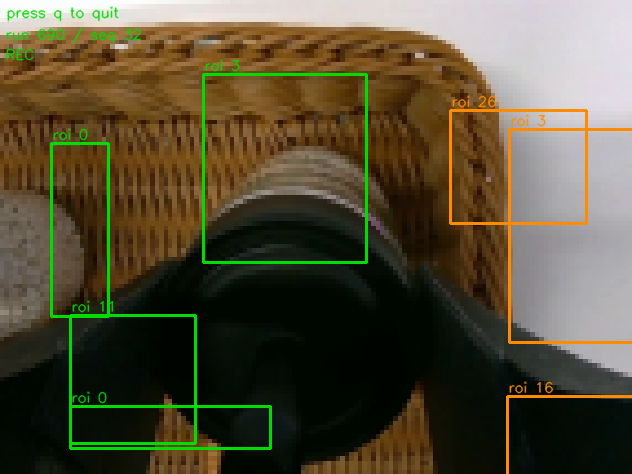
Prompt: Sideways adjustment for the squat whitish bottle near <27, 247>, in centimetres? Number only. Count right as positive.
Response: -10.3

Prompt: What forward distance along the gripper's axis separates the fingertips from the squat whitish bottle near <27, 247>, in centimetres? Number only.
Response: 3.2

